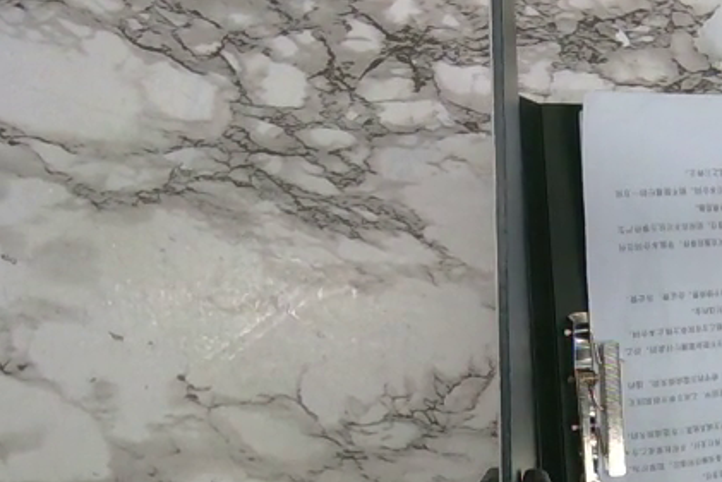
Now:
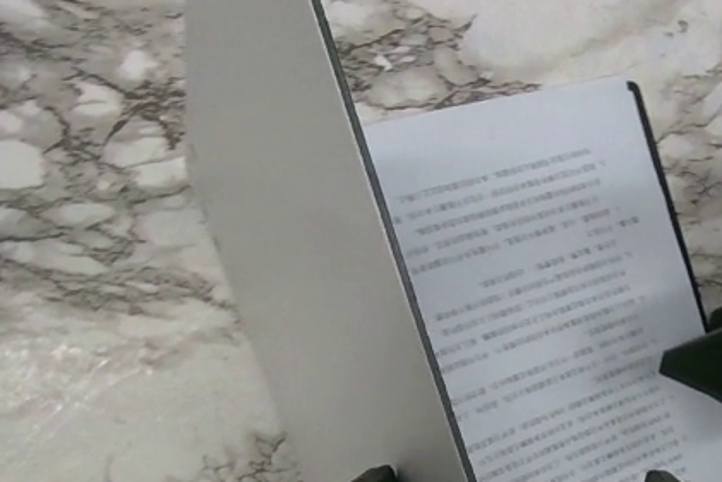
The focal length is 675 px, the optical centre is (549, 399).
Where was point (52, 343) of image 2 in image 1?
[279, 252]
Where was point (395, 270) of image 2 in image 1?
moved
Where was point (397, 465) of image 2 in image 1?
moved
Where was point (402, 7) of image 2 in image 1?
out of view
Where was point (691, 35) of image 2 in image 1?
out of view
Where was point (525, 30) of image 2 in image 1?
out of view
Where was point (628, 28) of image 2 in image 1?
out of view
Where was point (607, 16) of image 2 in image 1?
out of view
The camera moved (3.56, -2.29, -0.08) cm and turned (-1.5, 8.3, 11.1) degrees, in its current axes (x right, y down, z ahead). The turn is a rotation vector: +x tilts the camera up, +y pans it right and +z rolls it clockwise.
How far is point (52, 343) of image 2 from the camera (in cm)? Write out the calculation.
In image 1: (279, 252)
Lens distortion: too large to triangulate
Estimated depth ≈ 29.5 cm
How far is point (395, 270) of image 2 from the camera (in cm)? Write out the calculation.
In image 1: it moved, so can't triangulate
Estimated depth ≈ 11.7 cm
